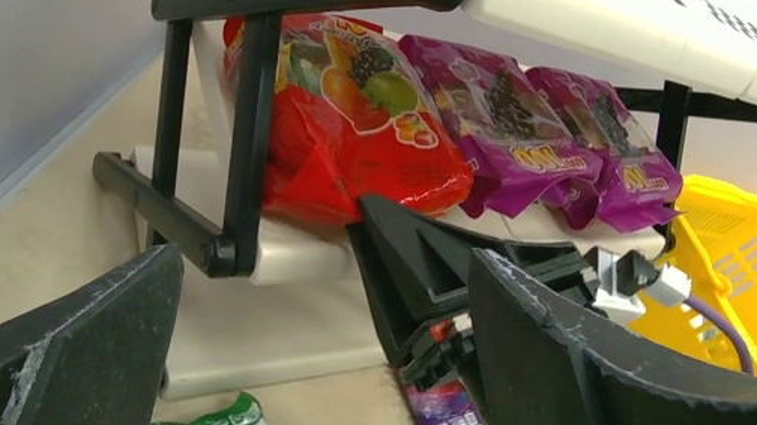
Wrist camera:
If a spotlight crossed the photo starting at the right edge, would it light the magenta candy bag located at (634, 189) before or after lighting the centre?
before
Which way should the camera pan to bring the magenta candy bag located at (634, 189) to the middle of the frame: left or right?
right
